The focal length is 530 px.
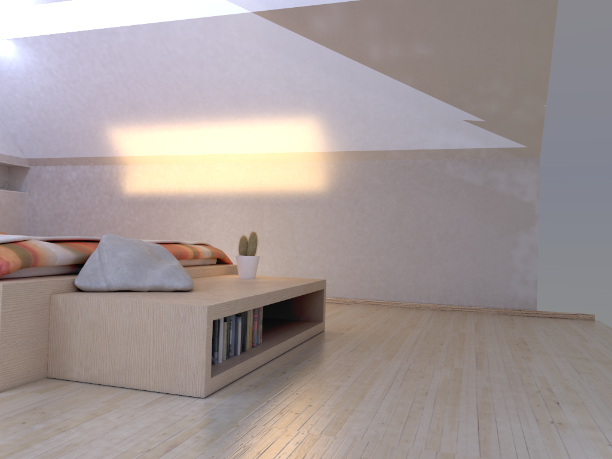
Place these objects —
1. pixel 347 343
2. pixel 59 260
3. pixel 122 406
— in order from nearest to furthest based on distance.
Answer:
pixel 122 406
pixel 59 260
pixel 347 343

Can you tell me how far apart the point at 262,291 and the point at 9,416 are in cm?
105

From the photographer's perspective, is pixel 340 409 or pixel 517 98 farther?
pixel 517 98

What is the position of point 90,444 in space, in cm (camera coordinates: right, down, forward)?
(-54, 54, 133)

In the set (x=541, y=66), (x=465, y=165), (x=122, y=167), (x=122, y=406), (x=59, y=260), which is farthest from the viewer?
(x=122, y=167)

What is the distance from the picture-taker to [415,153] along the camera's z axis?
14.4 feet

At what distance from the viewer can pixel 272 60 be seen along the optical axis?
413cm

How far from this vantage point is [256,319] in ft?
7.68

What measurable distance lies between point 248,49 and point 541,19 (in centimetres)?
208

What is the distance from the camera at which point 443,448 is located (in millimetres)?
1384

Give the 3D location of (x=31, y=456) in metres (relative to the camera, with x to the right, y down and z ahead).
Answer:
(-0.65, 0.54, 1.25)

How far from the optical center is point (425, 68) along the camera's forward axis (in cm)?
388

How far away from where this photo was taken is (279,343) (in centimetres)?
244

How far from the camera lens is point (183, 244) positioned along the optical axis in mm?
3280

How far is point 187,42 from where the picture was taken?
420cm

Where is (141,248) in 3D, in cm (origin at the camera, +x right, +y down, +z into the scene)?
(-72, 8, 232)

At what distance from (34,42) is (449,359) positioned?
4279 millimetres

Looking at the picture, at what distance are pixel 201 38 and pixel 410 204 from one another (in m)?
2.14

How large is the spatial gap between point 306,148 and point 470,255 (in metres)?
1.64

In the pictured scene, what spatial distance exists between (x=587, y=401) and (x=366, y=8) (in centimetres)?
287

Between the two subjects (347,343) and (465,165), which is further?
(465,165)

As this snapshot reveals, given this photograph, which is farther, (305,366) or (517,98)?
(517,98)

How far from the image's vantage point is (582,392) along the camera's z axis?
6.45 ft
